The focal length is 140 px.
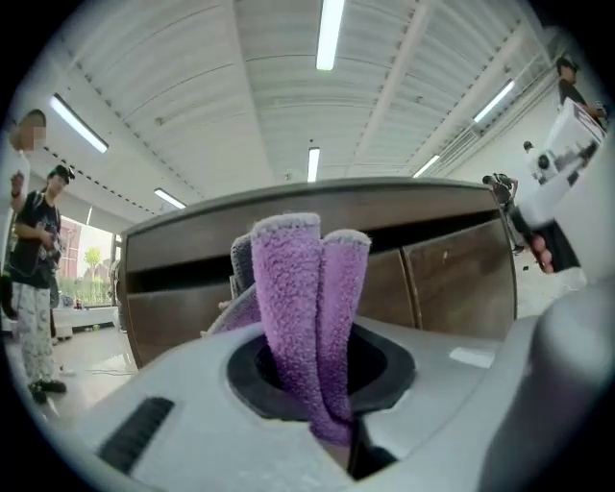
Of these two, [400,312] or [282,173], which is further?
[282,173]

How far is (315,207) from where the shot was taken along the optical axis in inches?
6.04

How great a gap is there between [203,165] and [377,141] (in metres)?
3.49

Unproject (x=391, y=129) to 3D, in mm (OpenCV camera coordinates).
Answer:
(1549, -2228, 2172)

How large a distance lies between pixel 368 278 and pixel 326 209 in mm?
85

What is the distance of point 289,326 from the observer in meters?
0.08

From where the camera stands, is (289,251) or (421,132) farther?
(421,132)

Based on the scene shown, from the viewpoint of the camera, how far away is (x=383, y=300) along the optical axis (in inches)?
5.51

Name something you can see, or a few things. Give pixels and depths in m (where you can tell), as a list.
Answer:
- folded cloth (297, 299): 0.076 m
- cabinet doors (456, 283)

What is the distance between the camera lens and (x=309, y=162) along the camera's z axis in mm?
2439

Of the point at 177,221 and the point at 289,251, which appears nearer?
the point at 289,251

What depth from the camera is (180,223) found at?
137 millimetres

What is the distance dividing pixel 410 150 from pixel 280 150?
3060mm

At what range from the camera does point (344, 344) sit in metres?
0.08

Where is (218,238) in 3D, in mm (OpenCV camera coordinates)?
(-98, -5, 138)

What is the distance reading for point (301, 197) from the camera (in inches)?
6.09

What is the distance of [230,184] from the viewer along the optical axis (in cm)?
298.5

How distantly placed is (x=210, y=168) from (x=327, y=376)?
3.38 meters
